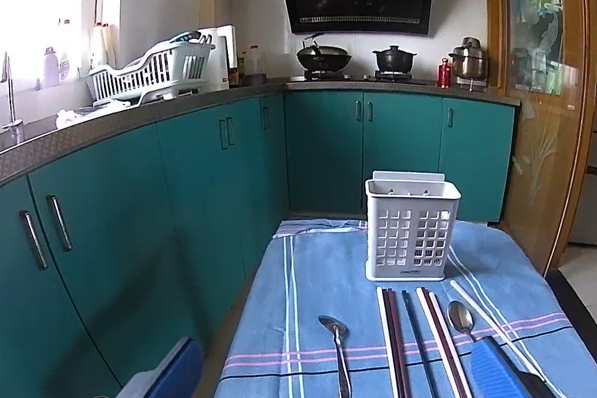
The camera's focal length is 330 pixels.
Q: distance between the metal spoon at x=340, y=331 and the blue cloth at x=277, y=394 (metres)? roughly 0.127 metres
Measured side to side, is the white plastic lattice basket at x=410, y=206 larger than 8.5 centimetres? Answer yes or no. yes
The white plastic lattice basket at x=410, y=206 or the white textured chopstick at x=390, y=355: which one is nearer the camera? the white textured chopstick
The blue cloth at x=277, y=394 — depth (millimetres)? roughly 345 millimetres
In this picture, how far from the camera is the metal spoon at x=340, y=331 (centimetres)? roughly 43.4 centimetres
